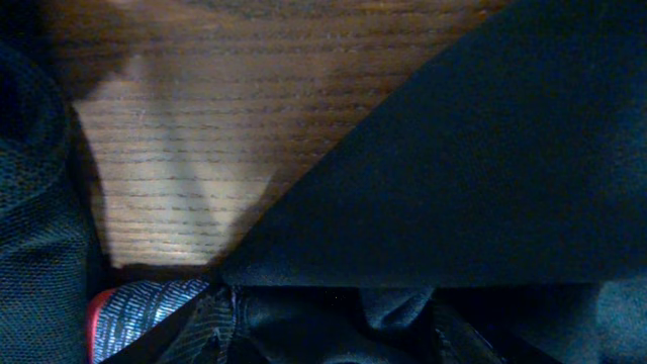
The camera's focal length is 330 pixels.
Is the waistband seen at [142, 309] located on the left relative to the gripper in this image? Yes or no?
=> Yes.
